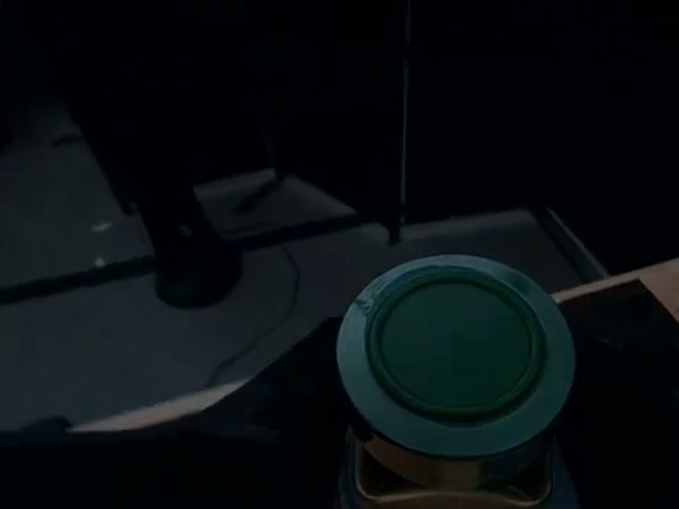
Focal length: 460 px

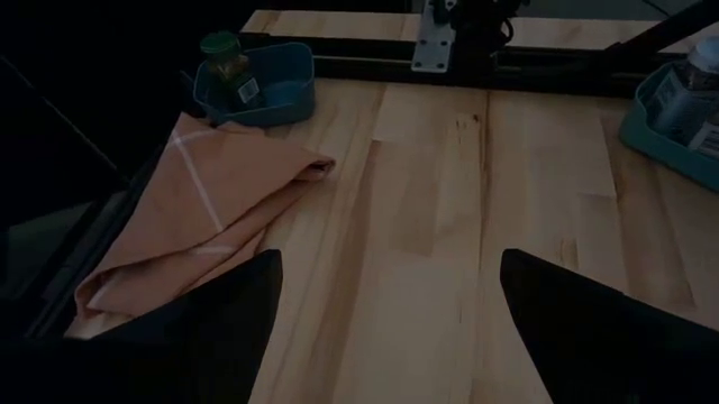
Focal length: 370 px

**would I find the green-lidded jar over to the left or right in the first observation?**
right

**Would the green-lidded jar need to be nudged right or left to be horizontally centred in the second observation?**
right

